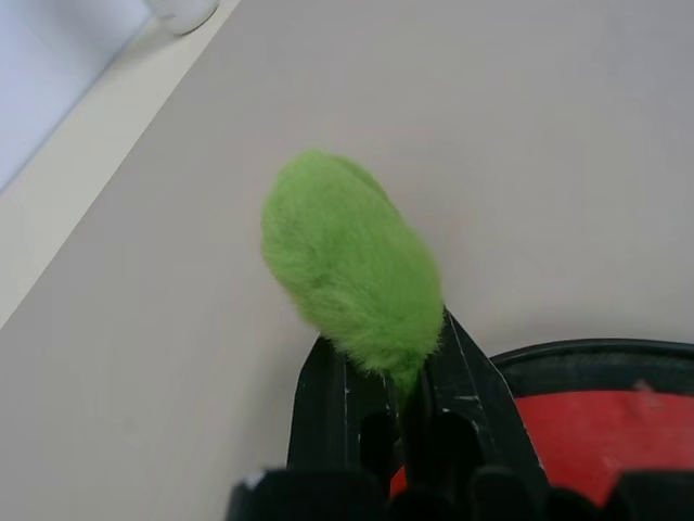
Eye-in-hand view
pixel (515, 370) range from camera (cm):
13.8
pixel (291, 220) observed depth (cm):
6.8
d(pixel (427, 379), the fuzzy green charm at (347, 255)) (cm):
2.3
